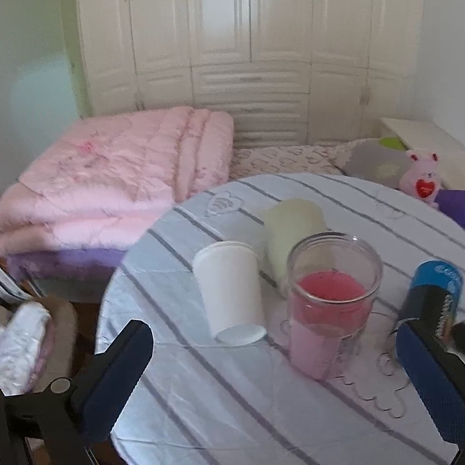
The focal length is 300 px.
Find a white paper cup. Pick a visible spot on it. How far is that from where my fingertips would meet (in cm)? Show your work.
Where the fingertips would meet: at (272, 314), depth ≈ 13.1 cm
White paper cup: at (226, 275), depth ≈ 28.9 cm
Ahead = object depth − fingertip depth = 28.9 − 13.1 = 15.8 cm
Right of the fingertips ≈ -4.5 cm
Down from the fingertips ≈ 0.3 cm
Straight-line distance = √(ahead² + right² + down²) = √(15.8² + (-4.5)² + 0.3²) = 16.4 cm
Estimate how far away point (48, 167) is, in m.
0.95
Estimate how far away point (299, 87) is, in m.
1.80
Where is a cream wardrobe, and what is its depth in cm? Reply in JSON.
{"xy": [288, 26], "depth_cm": 153.0}
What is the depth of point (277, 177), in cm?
54.2
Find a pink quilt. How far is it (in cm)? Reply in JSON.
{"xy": [112, 173], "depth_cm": 88.8}
